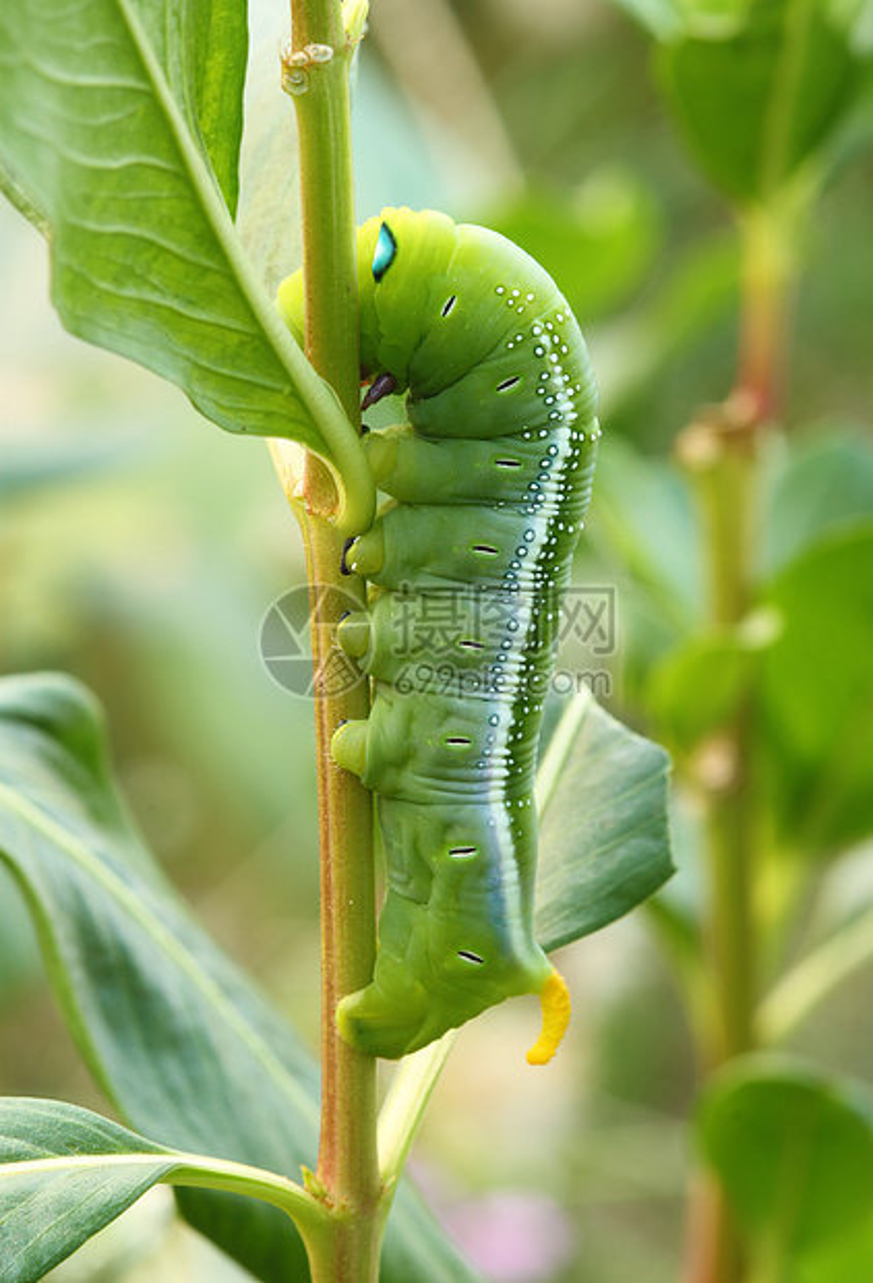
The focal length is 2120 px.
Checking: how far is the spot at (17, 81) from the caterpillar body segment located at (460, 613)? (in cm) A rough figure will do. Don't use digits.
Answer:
six centimetres
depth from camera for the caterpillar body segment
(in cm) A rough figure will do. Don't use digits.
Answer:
seventeen centimetres
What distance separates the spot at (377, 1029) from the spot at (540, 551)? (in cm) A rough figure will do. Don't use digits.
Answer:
four centimetres
